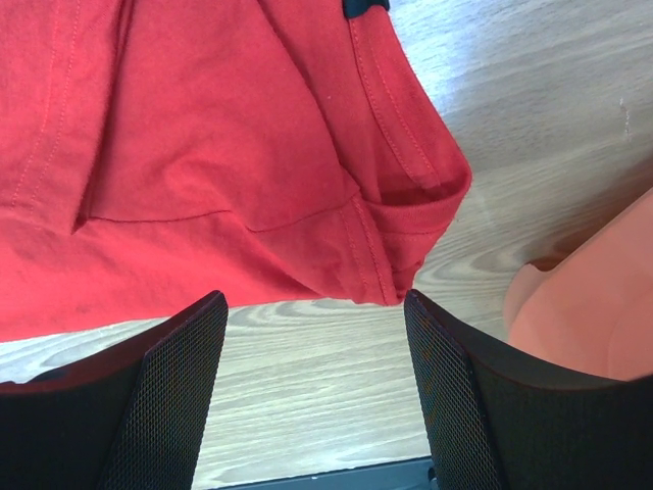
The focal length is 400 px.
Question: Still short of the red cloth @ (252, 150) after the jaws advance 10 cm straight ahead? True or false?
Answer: false

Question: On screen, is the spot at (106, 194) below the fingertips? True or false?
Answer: false

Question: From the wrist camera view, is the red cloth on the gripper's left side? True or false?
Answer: true

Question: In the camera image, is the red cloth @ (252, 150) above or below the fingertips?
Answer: above

